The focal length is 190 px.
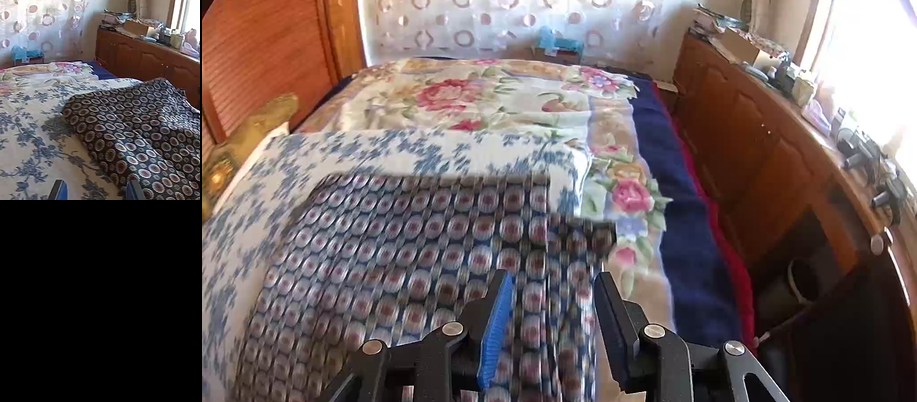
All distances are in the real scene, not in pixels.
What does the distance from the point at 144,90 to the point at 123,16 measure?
181.5cm

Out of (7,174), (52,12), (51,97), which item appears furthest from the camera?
(52,12)

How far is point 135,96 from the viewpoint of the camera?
358 millimetres

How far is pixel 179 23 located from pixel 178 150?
1937 mm

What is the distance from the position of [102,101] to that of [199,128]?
7.19 inches

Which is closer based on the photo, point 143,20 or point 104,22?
point 143,20

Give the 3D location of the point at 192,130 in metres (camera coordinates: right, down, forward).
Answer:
(0.156, 0.046, 0.288)

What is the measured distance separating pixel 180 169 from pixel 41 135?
0.680 feet

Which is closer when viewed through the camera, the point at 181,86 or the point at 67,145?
the point at 67,145

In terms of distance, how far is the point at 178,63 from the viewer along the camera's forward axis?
1379 millimetres

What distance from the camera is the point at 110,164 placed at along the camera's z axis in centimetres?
22.3

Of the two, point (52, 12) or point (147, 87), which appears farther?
point (52, 12)

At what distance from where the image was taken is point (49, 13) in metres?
1.842

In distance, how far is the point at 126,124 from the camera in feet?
0.939

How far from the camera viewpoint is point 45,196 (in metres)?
0.180

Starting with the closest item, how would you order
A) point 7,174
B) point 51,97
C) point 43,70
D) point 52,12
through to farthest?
point 7,174
point 51,97
point 43,70
point 52,12

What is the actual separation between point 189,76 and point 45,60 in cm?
149.8

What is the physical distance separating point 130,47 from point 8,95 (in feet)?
5.270

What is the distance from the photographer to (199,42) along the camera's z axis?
148.1 centimetres

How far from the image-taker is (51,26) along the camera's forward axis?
1.931 metres

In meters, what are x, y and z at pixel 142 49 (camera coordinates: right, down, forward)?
(0.386, -0.479, 1.692)

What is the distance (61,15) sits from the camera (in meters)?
1.915

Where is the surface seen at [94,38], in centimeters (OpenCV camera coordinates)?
(-6.6, -77.2, 227.3)
